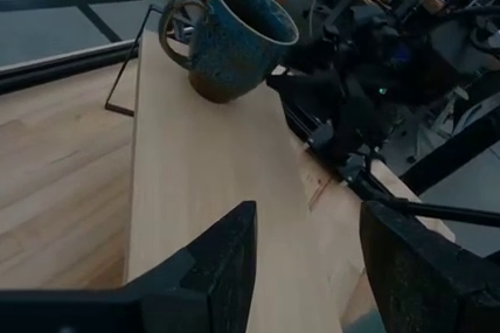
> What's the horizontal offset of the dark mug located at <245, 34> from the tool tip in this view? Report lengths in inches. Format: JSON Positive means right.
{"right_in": -1.7}
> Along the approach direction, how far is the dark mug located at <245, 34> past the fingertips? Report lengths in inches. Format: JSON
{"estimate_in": 11.2}
